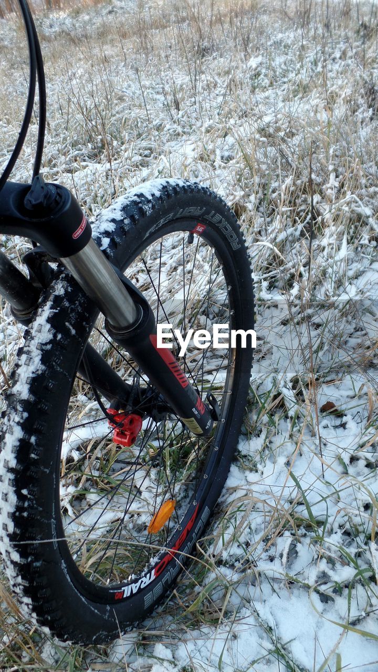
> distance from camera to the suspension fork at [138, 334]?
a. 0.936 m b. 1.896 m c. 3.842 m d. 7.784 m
a
